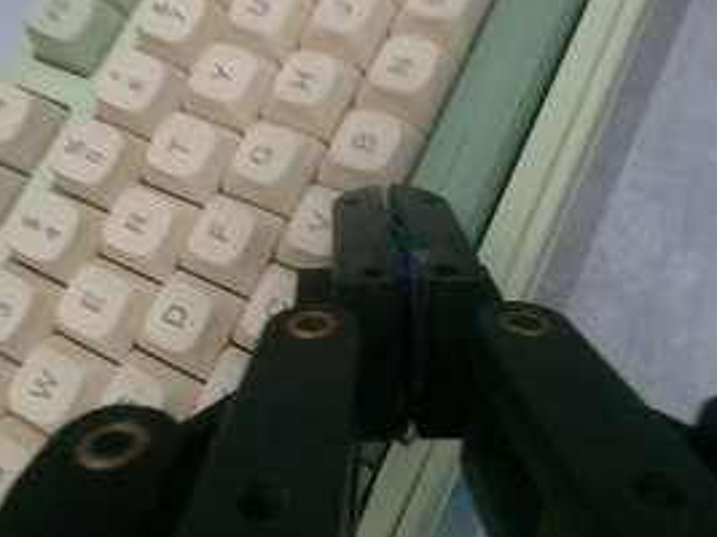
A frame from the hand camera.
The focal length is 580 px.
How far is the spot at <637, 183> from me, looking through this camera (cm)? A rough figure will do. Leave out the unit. 13
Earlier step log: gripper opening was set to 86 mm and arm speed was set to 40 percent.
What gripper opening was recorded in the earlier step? 86 mm
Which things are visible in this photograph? A green keyboard with cream keycaps, a black gripper and a grey surface are visible.
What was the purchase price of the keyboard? The price of the keyboard cannot be determined from the photograph.
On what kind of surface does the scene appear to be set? A plain greyish surface
